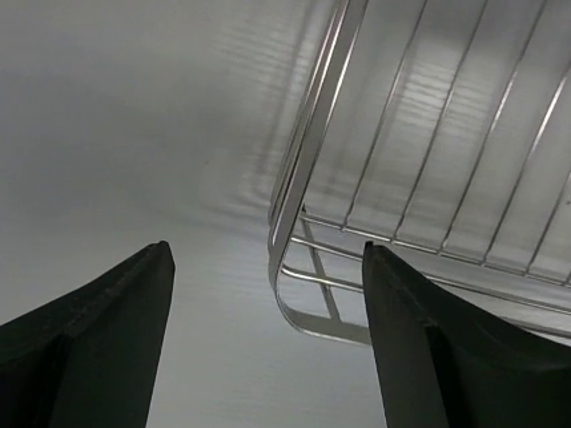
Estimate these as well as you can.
Find the distance between the spot at <244, 165> and the camera. No need to be exact. 28 cm.
From the camera, how far is the spot at <543, 76>? No need to be exact. 29 cm.
From the viewpoint of this shot, is the spot at <185, 358> under 70 cm away? Yes.
how far behind the spot at <9, 149>, depth-wise, is the spot at <368, 406>? No need to be exact. 9 cm.
depth of the spot at <380, 190>
No need to be exact. 30 cm.
please estimate depth for the spot at <434, 306>
No need to be exact. 10 cm.
